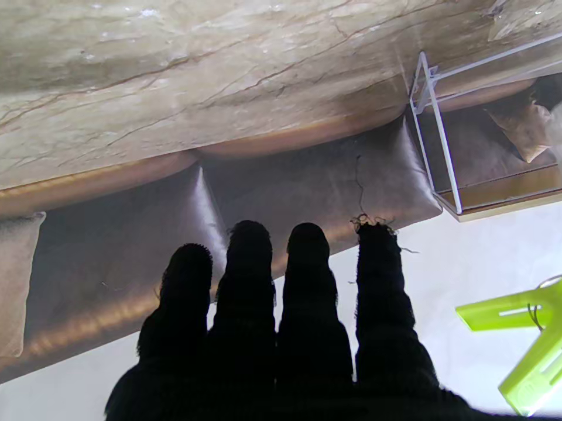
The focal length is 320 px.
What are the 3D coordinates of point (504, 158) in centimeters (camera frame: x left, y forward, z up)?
(-52.1, 72.4, 12.0)

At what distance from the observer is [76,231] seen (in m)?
0.441

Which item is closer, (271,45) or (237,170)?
(271,45)

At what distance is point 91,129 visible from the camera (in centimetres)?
29.3

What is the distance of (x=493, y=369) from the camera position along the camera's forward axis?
0.613 m

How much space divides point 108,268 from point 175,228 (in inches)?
4.00

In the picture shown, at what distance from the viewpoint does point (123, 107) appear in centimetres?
26.5

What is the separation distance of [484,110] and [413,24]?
2.023ft

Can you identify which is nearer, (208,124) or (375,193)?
(208,124)

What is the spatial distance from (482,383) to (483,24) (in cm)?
63.1

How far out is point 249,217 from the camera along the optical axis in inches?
19.55

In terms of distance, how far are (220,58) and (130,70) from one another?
0.059 metres

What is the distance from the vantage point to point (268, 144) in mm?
527

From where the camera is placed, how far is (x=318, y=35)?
0.753 ft

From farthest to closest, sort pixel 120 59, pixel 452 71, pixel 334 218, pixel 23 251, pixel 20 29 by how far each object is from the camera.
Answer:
pixel 334 218, pixel 23 251, pixel 452 71, pixel 120 59, pixel 20 29

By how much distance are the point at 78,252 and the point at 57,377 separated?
15.3cm

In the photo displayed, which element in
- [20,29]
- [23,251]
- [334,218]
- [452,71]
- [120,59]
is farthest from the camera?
[334,218]

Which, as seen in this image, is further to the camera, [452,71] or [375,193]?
[375,193]

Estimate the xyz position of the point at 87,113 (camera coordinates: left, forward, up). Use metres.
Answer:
(0.150, 0.251, 0.075)

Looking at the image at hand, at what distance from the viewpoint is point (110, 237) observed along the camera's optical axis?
451 mm

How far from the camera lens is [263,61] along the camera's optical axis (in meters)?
0.247

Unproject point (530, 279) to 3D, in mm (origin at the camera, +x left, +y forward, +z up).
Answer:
(-535, 664, -148)

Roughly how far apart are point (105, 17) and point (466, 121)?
2.482 ft
